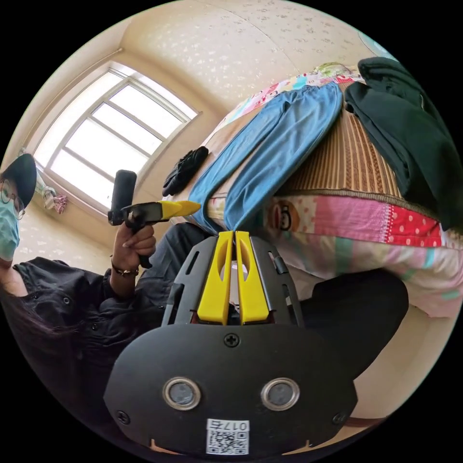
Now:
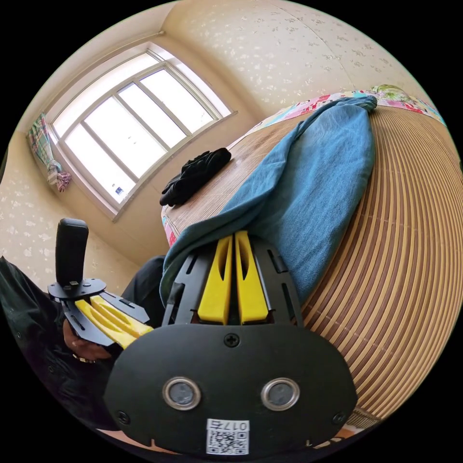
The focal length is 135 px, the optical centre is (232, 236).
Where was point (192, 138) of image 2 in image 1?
[168, 142]
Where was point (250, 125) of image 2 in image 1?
[215, 122]
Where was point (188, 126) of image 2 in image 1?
[161, 133]
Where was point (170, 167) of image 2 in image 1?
[157, 170]
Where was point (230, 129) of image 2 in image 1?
[199, 128]
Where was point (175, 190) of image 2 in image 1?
[177, 180]
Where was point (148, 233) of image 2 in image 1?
hidden
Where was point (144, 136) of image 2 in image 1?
[125, 149]
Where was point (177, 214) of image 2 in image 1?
[181, 195]
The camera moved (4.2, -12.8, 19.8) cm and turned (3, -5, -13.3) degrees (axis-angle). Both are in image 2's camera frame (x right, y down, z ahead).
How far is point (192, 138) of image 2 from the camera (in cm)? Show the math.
Match in image 1: (168, 142)
Lens distortion: too large to triangulate
Depth: about 100.6 cm
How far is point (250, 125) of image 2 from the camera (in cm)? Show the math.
Match in image 1: (215, 122)
Lens distortion: too large to triangulate
Depth: about 114.7 cm
